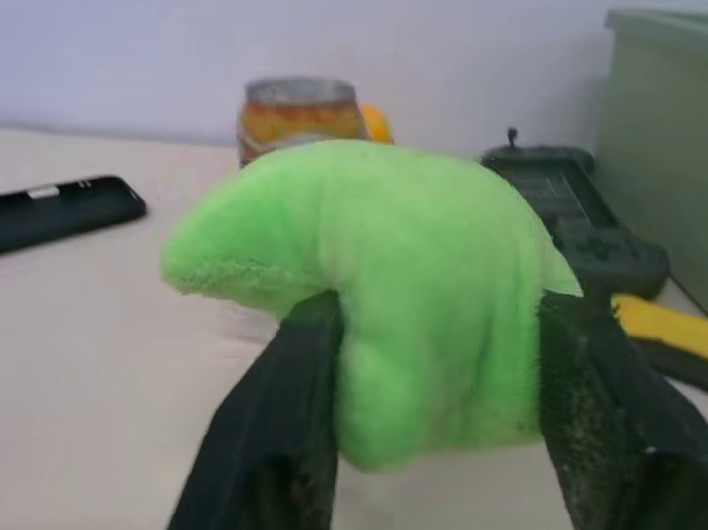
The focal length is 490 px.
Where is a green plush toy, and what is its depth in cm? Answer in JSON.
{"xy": [438, 261], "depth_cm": 8.3}
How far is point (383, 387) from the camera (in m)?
0.08
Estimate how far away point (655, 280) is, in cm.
27.5
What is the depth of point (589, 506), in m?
0.07
